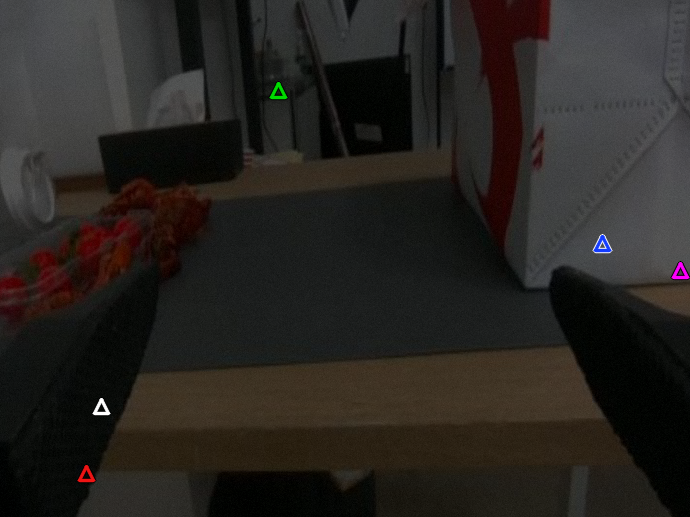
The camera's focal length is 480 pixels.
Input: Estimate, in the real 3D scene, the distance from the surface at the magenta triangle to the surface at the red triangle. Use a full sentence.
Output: The direct distance between the surface at the magenta triangle and the surface at the red triangle works out to 37.5 centimeters.
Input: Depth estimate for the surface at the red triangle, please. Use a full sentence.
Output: The estimated depth of the surface at the red triangle from the camera is 8.3 centimeters.
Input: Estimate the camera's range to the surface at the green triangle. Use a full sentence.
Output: In camera coordinates, the surface at the green triangle has a depth of 189.2 centimeters.
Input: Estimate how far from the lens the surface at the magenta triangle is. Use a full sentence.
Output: By my estimate, the surface at the magenta triangle is 33.7 centimeters from the camera.
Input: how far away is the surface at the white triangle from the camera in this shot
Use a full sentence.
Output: The distance from the camera to the surface at the white triangle is 8.8 centimeters.
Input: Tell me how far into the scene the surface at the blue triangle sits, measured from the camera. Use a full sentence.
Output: The photo places the surface at the blue triangle at a depth of 33.7 centimeters.
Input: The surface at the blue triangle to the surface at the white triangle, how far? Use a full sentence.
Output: The distance separating the surface at the blue triangle and the surface at the white triangle is roughly 33.6 centimeters.
